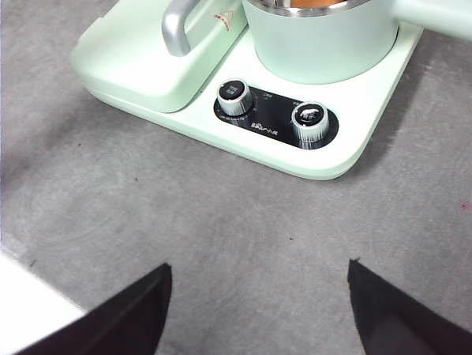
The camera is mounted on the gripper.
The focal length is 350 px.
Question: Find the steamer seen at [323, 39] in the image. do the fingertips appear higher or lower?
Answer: In the image, the fingertips appear lower than the steamer seen at [323, 39].

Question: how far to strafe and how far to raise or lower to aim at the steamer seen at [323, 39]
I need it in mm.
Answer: That's 56 mm right and 81 mm up.

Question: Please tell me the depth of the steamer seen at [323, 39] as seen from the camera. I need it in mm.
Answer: About 316 mm.

